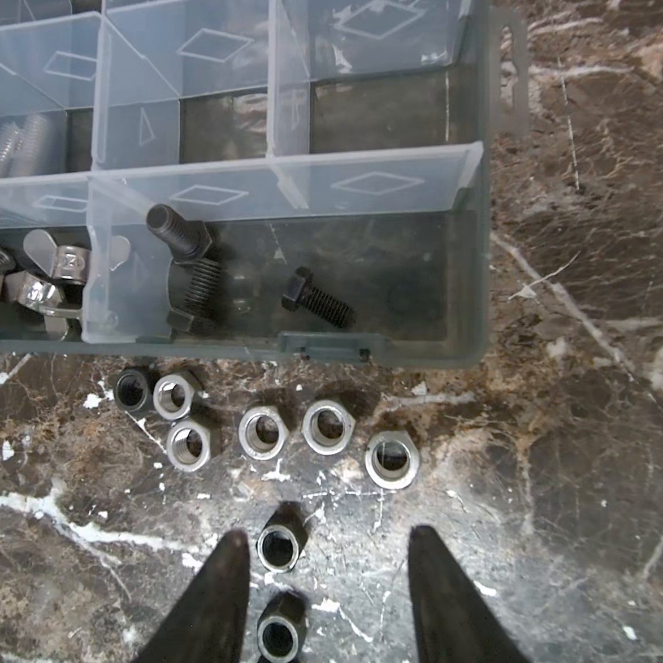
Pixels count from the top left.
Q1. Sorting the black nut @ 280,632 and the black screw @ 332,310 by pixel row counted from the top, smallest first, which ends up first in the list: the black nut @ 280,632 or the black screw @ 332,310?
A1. the black screw

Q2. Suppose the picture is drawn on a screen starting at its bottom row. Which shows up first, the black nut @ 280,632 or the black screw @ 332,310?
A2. the black nut

